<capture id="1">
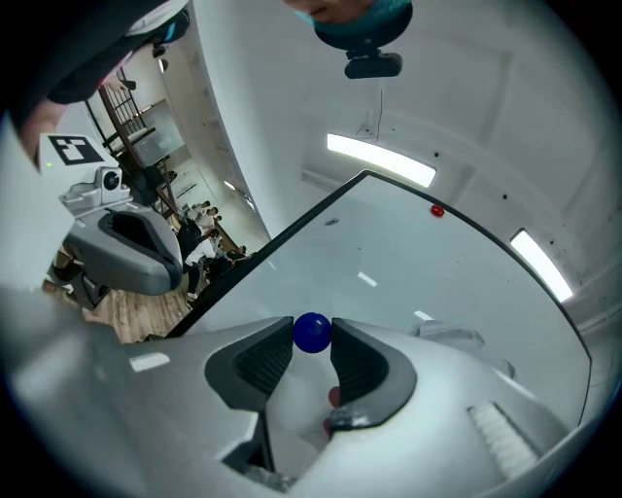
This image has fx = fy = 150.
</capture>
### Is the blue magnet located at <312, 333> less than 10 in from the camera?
yep

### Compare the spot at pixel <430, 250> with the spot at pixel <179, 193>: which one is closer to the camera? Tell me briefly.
Looks like the spot at pixel <430, 250>.

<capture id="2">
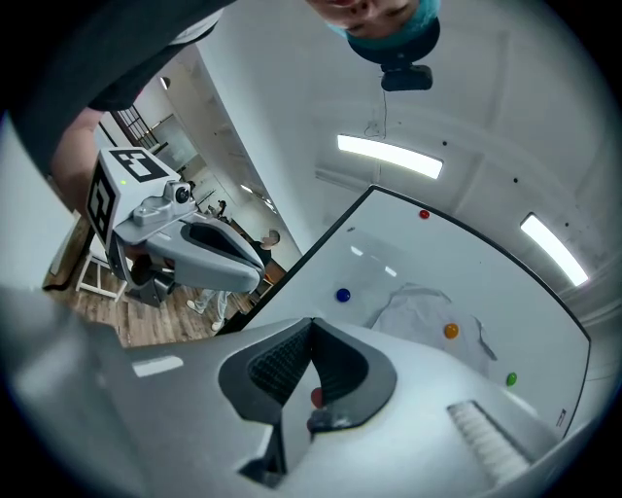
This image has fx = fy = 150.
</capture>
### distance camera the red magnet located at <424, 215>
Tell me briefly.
Approximately 14.7 in.

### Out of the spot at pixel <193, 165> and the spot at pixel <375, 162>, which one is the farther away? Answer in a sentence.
The spot at pixel <193, 165> is further.

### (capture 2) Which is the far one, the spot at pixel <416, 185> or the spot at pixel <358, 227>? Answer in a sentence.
The spot at pixel <416, 185> is deeper.

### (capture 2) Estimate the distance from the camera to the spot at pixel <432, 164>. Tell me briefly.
Somewhere near 42.1 in.

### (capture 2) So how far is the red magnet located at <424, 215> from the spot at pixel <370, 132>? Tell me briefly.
Around 70.7 in.

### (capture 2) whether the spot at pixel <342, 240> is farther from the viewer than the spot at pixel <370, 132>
nope

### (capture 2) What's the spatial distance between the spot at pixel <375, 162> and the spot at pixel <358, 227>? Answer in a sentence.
The distance is about 101.7 in.

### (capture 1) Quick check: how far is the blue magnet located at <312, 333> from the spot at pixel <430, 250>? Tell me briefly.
Roughly 9.1 in in a straight line.

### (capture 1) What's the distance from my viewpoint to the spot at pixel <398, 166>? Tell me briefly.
Estimated at 48.4 in.

